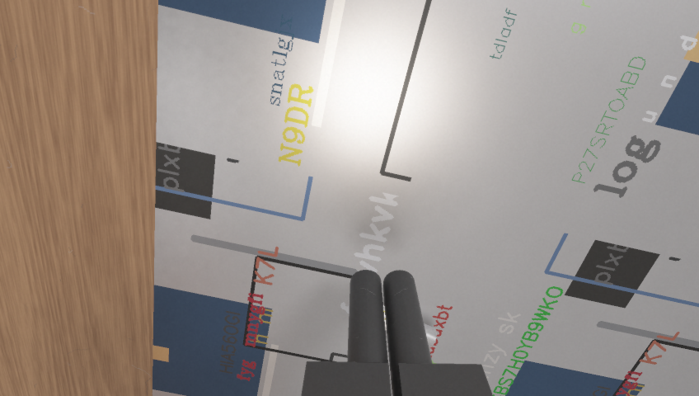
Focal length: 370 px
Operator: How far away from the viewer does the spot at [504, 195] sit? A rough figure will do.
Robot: 16cm.
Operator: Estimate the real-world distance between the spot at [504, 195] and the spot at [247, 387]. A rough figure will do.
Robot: 17cm.
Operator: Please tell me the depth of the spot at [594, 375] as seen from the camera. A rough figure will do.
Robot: 20cm.
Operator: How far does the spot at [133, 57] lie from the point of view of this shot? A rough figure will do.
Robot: 15cm.
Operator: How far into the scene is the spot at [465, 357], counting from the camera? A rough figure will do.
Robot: 20cm.
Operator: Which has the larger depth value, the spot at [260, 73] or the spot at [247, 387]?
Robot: The spot at [247, 387].
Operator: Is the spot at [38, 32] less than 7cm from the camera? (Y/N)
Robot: N.
